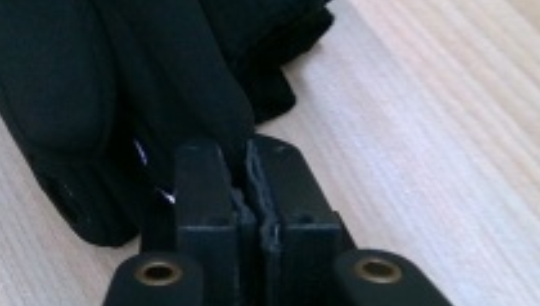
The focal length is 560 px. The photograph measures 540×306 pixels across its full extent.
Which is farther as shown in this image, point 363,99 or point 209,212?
point 363,99

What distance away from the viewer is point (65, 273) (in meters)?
0.147

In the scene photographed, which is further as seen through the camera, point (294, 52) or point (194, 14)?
point (294, 52)

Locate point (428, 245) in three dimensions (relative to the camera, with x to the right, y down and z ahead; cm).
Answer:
(4.3, 2.6, 16.5)

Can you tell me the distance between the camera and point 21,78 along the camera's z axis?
0.097m

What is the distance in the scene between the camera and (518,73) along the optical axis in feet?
0.615

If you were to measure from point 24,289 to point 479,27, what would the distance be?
16.1cm

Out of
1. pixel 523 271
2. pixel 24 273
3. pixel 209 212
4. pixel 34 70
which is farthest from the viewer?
pixel 523 271

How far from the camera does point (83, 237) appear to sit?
0.147 meters

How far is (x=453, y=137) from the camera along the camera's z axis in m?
0.177

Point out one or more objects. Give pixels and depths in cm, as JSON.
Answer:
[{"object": "glove", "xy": [129, 1], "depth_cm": 10.2}]

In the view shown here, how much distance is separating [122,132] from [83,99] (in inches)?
0.53

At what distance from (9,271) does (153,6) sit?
88 mm

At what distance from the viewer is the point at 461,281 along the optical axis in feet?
0.536

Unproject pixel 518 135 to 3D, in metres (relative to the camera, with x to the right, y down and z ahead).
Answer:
(0.073, -0.006, 0.181)

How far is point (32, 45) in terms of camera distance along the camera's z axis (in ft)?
0.322

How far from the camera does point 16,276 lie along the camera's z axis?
14.4 centimetres
